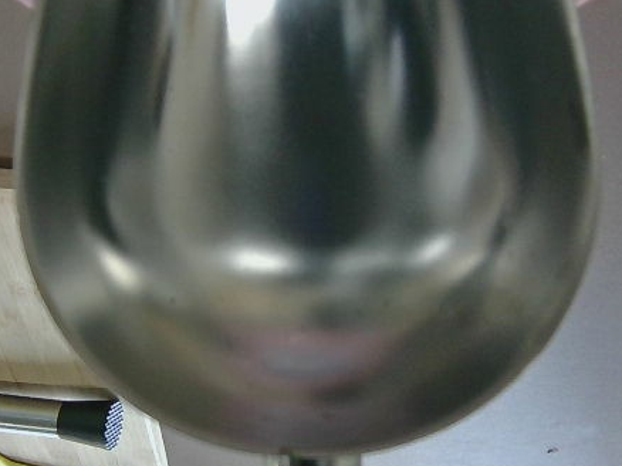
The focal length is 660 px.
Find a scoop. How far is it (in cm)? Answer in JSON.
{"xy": [307, 183], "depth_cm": 9.1}
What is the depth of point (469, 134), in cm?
9.6
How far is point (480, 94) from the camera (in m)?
0.096
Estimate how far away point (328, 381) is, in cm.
8.9
